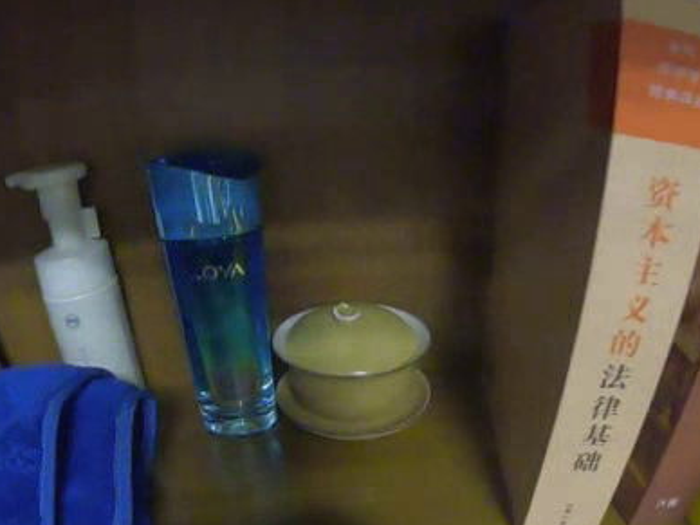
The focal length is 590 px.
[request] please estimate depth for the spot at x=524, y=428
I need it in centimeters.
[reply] 26.3 cm
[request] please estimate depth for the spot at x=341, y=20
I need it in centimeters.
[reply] 30.7 cm
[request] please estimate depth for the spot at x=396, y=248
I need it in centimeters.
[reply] 36.4 cm
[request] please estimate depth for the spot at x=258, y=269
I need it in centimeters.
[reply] 30.8 cm
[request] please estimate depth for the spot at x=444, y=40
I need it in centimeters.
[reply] 31.5 cm
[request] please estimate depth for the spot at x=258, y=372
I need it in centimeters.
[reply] 33.1 cm
